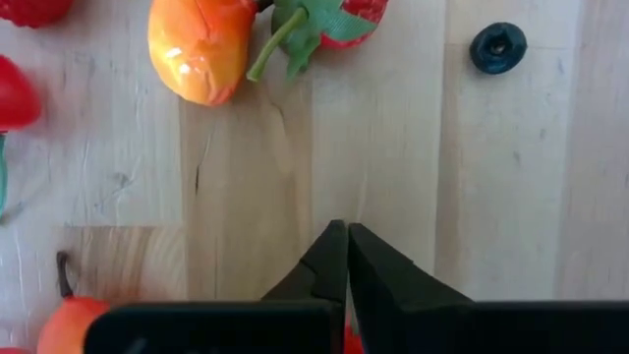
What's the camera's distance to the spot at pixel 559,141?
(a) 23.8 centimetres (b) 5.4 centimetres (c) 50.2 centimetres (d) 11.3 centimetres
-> d
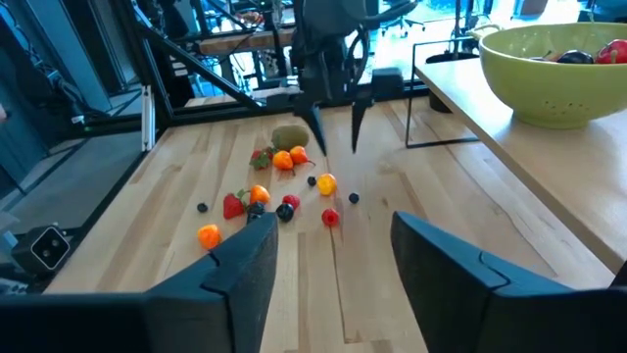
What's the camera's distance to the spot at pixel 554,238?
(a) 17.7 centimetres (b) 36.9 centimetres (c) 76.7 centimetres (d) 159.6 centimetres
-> b
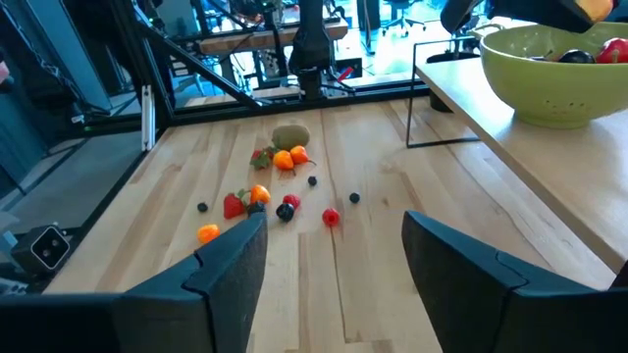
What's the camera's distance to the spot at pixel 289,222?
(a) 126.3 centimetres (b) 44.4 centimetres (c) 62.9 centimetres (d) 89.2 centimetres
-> b
